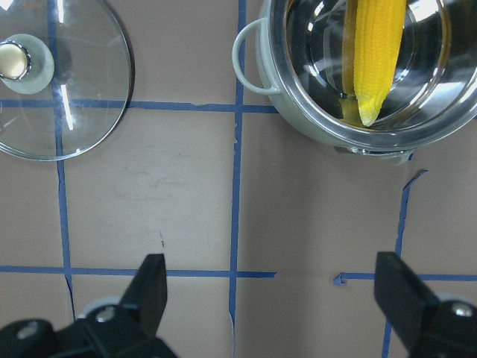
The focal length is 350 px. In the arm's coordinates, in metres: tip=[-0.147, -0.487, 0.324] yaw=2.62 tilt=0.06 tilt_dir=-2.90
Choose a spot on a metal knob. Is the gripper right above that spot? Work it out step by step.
Metal knob: at (16, 63)
Where the gripper would land: (247, 167)
Error right in the image ≈ -0.256 m
Error up in the image ≈ 0.128 m
Image right, in the arm's axes = (cos(yaw), sin(yaw)) = (cos(2.62), sin(2.62)) = (-0.867, 0.498)
Image up, in the arm's axes = (-sin(yaw), cos(yaw)) = (-0.498, -0.867)
Move = error right × image right + error up × image up = -0.256 × (-0.867, 0.498) + 0.128 × (-0.498, -0.867) = (0.158, -0.238) m
New position = tip + move = (-0.147, -0.487) + (0.158, -0.238) = (0.011, -0.725) m
Length of the move = √(0.158² + (-0.238)²) = 0.286 m
Lined up (within 0.02 m)? 0.286 ≥ 0.02, so no
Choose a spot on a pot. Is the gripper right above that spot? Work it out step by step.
Pot: at (431, 101)
Where the gripper would land: (247, 167)
Error right in the image ≈ 0.200 m
Error up in the image ≈ 0.083 m
Image right, in the arm's axes = (cos(yaw), sin(yaw)) = (cos(2.62), sin(2.62)) = (-0.867, 0.498)
Image up, in the arm's axes = (-sin(yaw), cos(yaw)) = (-0.498, -0.867)
Move = error right × image right + error up × image up = 0.200 × (-0.867, 0.498) + 0.083 × (-0.498, -0.867) = (-0.215, 0.028) m
New position = tip + move = (-0.147, -0.487) + (-0.215, 0.028) = (-0.362, -0.459) m
Length of the move = √((-0.215)² + 0.028²) = 0.217 m
Lined up (within 0.02 m)? 0.217 ≥ 0.02, so no
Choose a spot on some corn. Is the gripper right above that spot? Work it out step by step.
Corn: at (380, 18)
Where the gripper would land: (247, 167)
Error right in the image ≈ 0.136 m
Error up in the image ≈ 0.166 m
Image right, in the arm's axes = (cos(yaw), sin(yaw)) = (cos(2.62), sin(2.62)) = (-0.867, 0.498)
Image up, in the arm's axes = (-sin(yaw), cos(yaw)) = (-0.498, -0.867)
Move = error right × image right + error up × image up = 0.136 × (-0.867, 0.498) + 0.166 × (-0.498, -0.867) = (-0.201, -0.076) m
New position = tip + move = (-0.147, -0.487) + (-0.201, -0.076) = (-0.348, -0.563) m
Length of the move = √((-0.201)² + (-0.076)²) = 0.215 m
Lined up (within 0.02 m)? 0.215 ≥ 0.02, so no
